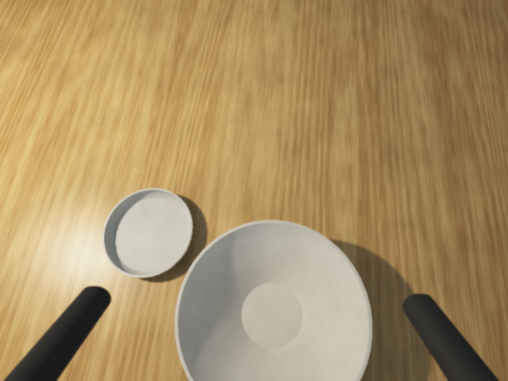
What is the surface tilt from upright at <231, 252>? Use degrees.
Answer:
44°
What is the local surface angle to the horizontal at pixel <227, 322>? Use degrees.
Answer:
40°
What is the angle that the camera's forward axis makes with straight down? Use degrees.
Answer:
22°
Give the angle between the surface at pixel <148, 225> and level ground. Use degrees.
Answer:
0°
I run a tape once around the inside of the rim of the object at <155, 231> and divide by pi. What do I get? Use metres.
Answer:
0.082 m
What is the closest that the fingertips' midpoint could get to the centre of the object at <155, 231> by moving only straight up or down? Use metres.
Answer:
0.130 m
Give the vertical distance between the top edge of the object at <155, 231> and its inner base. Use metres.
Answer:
0.010 m
